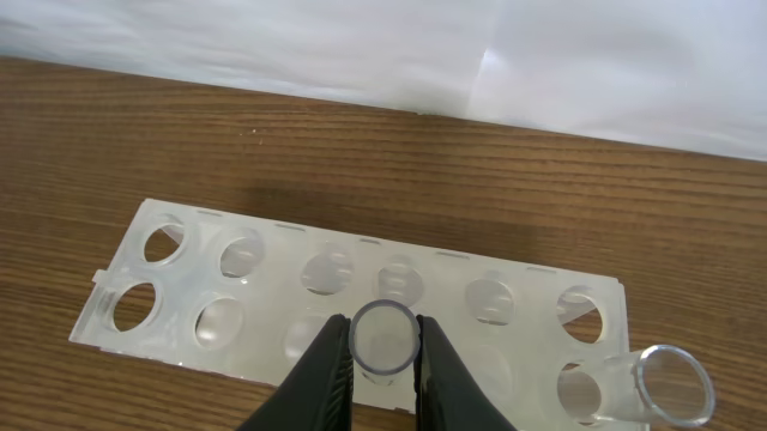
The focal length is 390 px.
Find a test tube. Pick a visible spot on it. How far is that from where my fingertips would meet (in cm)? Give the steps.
Where the fingertips would meet: at (382, 339), depth ~ 9.9 cm
Test tube: at (385, 341), depth ~ 8.8 cm
Forward = object depth - fingertip depth = 8.8 - 9.9 = -1.1 cm
Right of the fingertips ~ 0.1 cm
Down from the fingertips ~ -0.3 cm
Distance = sqrt(forward**2 + right**2 + down**2) = sqrt((-1.1)**2 + 0.1**2 + (-0.3)**2) = 1.1 cm
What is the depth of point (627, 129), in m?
0.26
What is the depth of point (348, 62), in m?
0.26
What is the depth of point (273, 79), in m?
0.29
